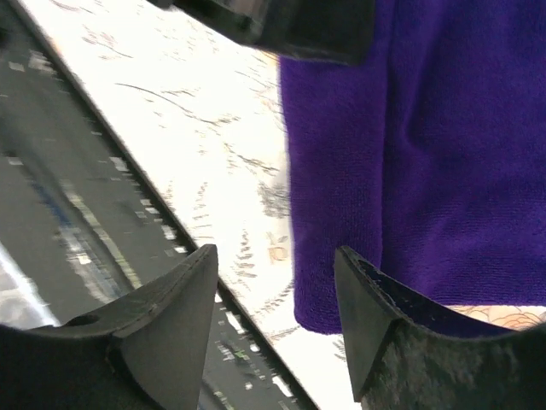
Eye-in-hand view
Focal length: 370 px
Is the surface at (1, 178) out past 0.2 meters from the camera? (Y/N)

Y

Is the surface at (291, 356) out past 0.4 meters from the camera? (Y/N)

N

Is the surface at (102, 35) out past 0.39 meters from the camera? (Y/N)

N

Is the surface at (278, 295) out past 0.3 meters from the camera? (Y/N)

N

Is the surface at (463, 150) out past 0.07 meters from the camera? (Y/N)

Y

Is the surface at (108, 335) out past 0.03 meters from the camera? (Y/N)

Y

